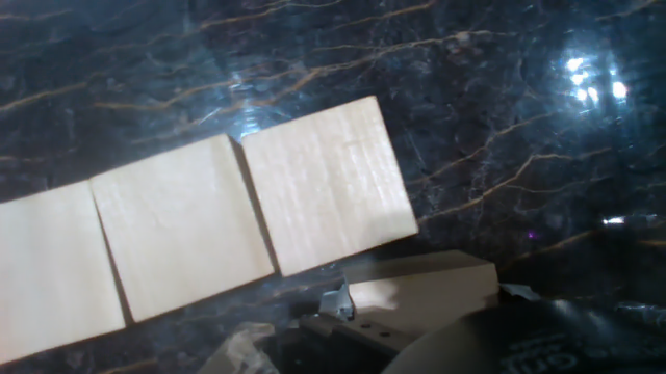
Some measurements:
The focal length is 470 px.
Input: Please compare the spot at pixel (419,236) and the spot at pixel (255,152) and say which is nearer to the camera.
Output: Between the spot at pixel (419,236) and the spot at pixel (255,152), the one that comes first in depth is the spot at pixel (255,152).
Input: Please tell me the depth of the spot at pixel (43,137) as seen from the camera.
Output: The camera is separated from the spot at pixel (43,137) by 24.4 cm.
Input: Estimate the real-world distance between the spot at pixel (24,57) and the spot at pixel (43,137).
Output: The spot at pixel (24,57) and the spot at pixel (43,137) are 4.4 cm apart.
